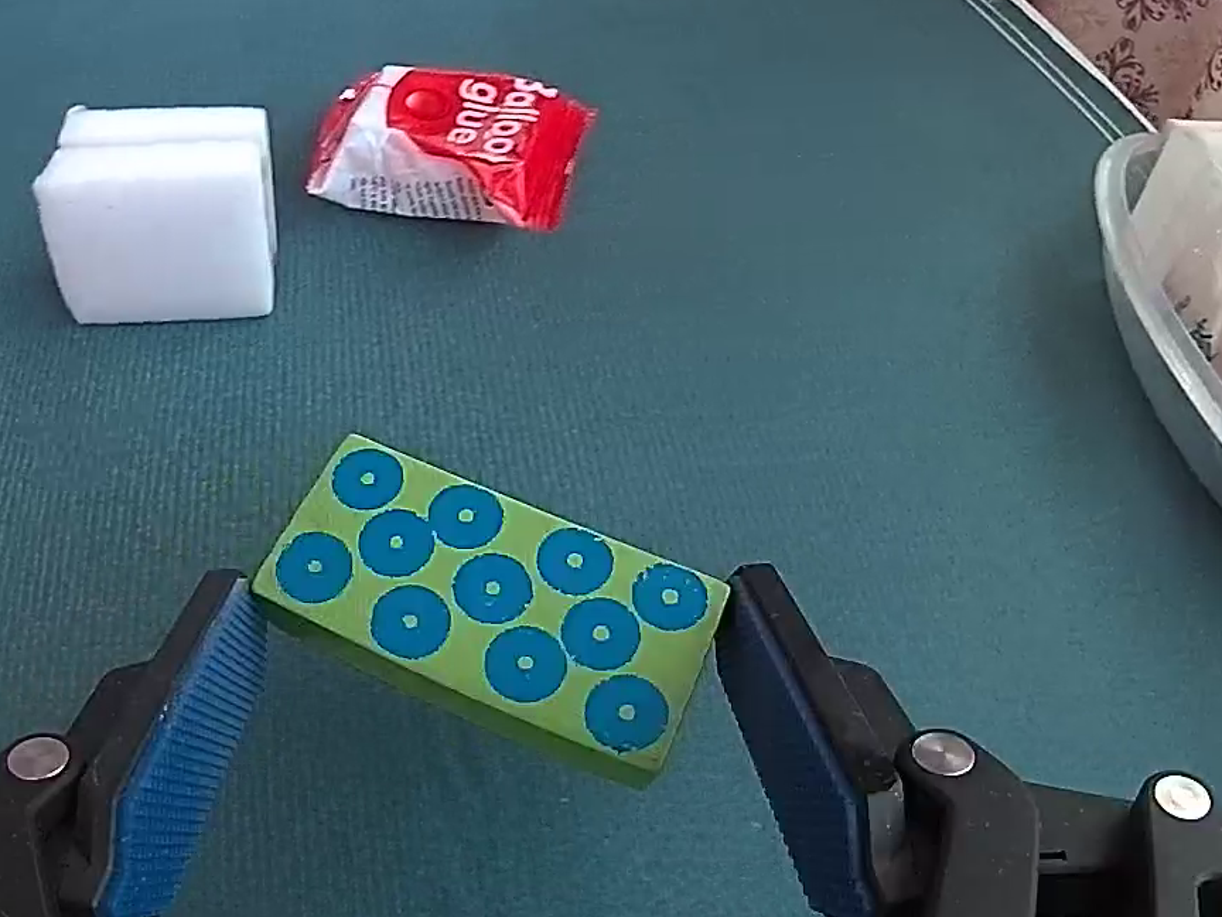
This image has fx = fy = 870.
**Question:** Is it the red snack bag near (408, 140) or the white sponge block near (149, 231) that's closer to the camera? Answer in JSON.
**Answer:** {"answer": "white sponge block"}

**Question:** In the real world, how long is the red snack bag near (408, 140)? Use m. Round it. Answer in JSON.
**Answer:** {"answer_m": 0.07}

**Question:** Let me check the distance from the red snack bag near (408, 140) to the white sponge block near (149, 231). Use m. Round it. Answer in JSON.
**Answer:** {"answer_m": 0.07}

